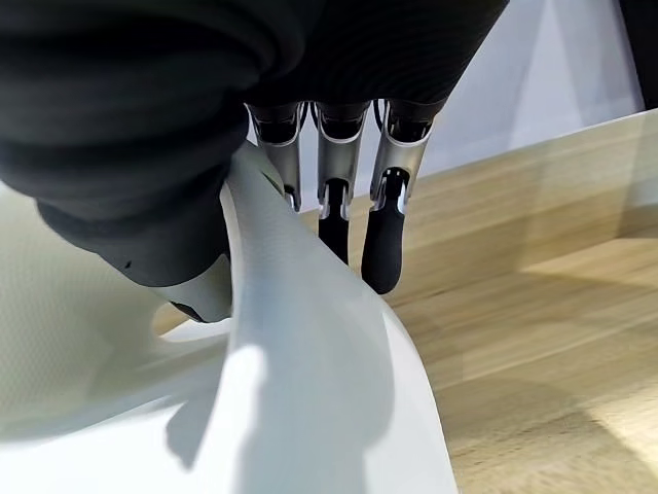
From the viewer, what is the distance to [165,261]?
0.075m

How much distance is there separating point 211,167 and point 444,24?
53 mm

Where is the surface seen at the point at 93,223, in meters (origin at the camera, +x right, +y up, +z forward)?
(-0.041, 0.007, 0.061)

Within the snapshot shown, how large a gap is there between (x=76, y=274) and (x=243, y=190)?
0.116 m

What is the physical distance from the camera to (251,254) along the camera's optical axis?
0.071 meters

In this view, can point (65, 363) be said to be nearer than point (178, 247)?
No

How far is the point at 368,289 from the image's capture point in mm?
87

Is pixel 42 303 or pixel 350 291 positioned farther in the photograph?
pixel 42 303

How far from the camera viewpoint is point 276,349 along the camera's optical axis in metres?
0.065

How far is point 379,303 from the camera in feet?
0.289

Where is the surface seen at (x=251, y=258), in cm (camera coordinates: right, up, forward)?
(-1.3, 0.1, 7.1)

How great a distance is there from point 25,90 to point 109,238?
0.030 meters

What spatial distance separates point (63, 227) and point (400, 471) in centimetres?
9.0

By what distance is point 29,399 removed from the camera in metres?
0.160

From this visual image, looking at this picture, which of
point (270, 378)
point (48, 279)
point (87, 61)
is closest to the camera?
point (87, 61)

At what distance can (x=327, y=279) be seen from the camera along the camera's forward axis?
3.06 inches

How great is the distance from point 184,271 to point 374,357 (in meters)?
0.051

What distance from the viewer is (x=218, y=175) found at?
67mm

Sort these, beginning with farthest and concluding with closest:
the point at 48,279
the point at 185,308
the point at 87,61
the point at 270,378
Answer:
the point at 48,279
the point at 185,308
the point at 270,378
the point at 87,61

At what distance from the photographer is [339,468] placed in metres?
0.064

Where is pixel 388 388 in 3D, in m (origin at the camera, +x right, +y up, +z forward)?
(0.018, -0.030, 0.077)
